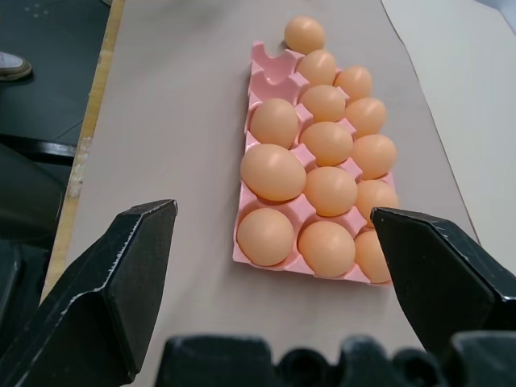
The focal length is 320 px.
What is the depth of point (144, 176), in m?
0.24
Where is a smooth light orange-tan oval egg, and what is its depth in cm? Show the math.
Pixel: (272, 172)
Edge pixels: (240, 172), (305, 172)
Apparent size = 305 − 240 = 65 px
True size ≈ 4.6 cm
Depth = focal length × true size / apparent size = 320 × 4.6 / 65 = 22.6 cm
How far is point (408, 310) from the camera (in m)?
0.08
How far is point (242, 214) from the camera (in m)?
0.22
